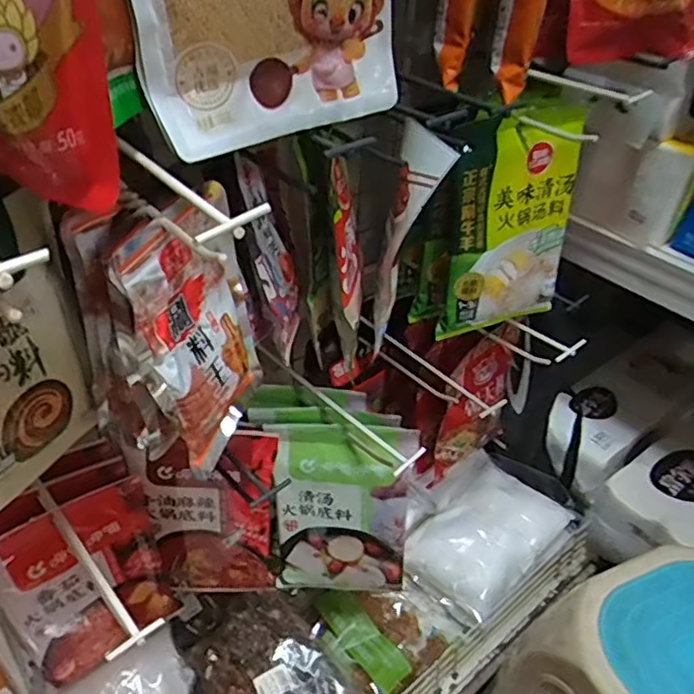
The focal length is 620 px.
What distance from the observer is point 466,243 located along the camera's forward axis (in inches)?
23.68

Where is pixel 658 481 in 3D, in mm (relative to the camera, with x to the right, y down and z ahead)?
(464, 200, 923)

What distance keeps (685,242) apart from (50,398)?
682 millimetres

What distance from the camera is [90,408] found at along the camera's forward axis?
43.9 centimetres

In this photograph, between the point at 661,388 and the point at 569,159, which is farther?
the point at 661,388

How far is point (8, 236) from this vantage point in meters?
0.362

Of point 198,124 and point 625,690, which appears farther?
point 625,690

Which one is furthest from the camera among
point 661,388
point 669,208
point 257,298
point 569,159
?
point 661,388

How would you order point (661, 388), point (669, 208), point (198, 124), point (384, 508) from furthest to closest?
point (661, 388)
point (669, 208)
point (384, 508)
point (198, 124)

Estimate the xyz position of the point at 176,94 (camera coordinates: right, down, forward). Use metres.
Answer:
(-0.094, -0.139, 0.341)

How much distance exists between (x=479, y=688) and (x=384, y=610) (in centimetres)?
17.6

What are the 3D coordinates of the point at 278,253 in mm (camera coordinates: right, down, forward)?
(-59, -80, 531)

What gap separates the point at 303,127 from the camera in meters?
0.388

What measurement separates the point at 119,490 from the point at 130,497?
0.54 inches

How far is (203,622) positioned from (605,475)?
0.635m

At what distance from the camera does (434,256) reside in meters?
0.651

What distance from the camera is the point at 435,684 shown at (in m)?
0.771

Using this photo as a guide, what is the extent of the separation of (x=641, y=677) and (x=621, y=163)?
1.831 feet

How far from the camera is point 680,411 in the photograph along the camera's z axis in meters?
1.022

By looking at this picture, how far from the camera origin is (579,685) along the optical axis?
62.9 cm

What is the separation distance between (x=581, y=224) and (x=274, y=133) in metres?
0.572

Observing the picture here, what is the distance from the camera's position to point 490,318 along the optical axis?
677 millimetres
